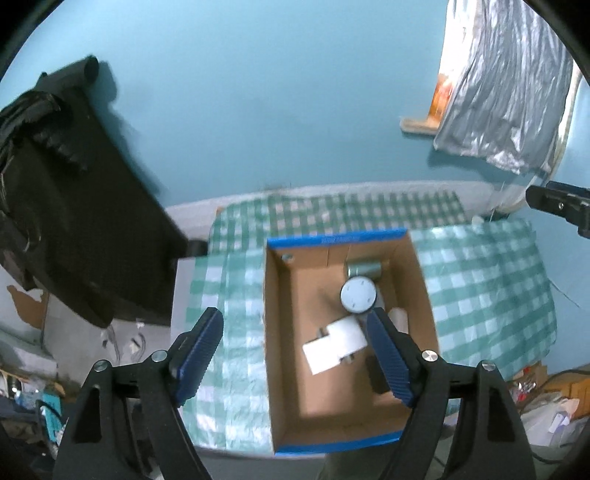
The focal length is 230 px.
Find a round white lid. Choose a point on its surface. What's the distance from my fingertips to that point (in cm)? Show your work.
Where the fingertips would meet: pixel (293, 307), depth ≈ 13.1 cm
Round white lid: pixel (358, 294), depth ≈ 34.5 cm
Forward = object depth - fingertip depth = 34.5 - 13.1 = 21.4 cm
Right of the fingertips ≈ 10.2 cm
Down from the fingertips ≈ 3.8 cm
Total distance = √(forward² + right² + down²) = √(21.4² + 10.2² + 3.8²) = 24.0 cm
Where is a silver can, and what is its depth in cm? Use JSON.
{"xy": [363, 270], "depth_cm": 37.5}
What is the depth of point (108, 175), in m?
0.551
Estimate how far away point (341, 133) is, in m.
0.685
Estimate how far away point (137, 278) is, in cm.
70.8
